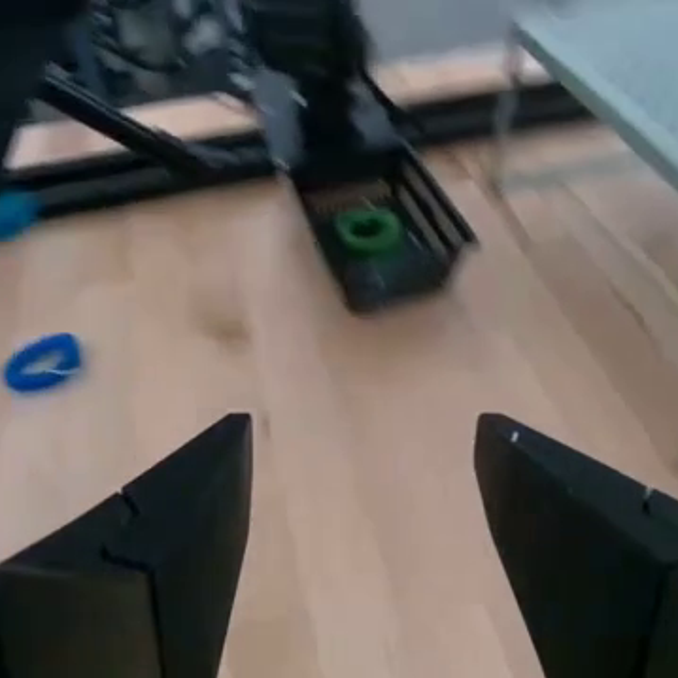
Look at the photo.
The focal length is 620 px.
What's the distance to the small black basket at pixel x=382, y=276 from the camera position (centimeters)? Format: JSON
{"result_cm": 45.4}
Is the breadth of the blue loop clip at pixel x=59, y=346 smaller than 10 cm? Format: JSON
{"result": true}
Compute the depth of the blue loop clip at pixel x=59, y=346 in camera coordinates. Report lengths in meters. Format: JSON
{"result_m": 0.477}
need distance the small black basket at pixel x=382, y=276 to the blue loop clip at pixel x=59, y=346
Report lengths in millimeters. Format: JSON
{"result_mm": 255}
